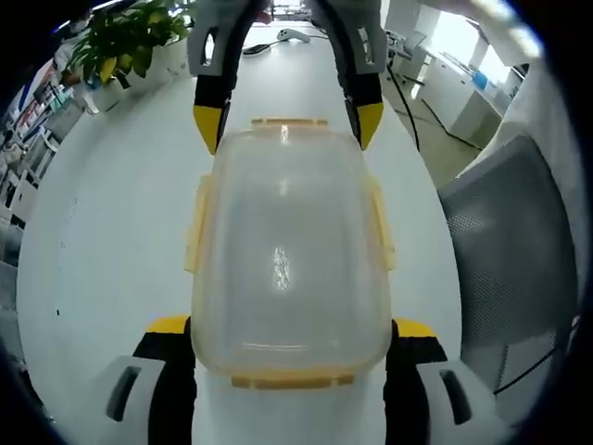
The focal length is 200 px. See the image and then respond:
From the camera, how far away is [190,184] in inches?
7.94

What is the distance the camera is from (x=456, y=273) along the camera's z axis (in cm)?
17.3

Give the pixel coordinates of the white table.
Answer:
(121,242)

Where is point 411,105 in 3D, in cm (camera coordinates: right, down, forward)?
(141.9, -149.2, 169.7)

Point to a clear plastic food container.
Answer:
(289, 251)

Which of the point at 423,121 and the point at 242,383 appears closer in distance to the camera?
the point at 242,383

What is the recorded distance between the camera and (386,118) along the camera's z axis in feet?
0.888

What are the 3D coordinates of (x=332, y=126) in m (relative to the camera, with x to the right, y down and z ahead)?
(0.054, -0.145, 0.248)

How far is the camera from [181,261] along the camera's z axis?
0.167m

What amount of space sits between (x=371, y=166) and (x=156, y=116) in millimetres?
398

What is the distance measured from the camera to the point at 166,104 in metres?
0.283

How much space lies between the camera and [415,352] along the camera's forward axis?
2.39 inches

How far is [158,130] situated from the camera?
9.72 inches

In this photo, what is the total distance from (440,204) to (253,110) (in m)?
0.304

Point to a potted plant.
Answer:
(125, 42)

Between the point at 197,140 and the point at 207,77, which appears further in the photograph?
the point at 197,140

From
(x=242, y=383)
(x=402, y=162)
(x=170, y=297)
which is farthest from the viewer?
(x=402, y=162)

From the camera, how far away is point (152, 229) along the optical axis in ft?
0.586

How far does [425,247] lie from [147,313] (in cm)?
30.6

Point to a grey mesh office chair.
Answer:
(505, 251)

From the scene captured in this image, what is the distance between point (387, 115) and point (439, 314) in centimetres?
31.8
